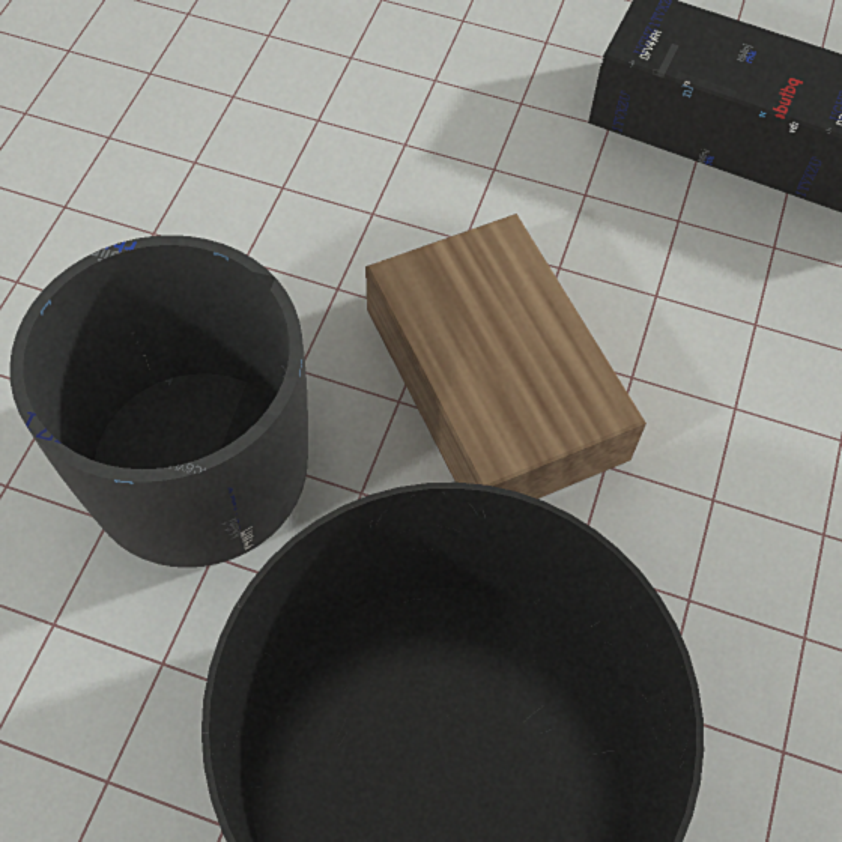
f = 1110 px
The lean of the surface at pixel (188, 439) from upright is 90°.
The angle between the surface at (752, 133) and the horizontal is 90°.
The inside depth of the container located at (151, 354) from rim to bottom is 5.9 centimeters.
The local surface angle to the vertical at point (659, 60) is 90°.
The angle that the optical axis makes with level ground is 62°.
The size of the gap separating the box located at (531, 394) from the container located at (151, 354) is 3.2 centimeters.
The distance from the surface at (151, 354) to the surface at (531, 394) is 10.9 centimeters.
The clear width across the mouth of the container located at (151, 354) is 6.3 centimeters.
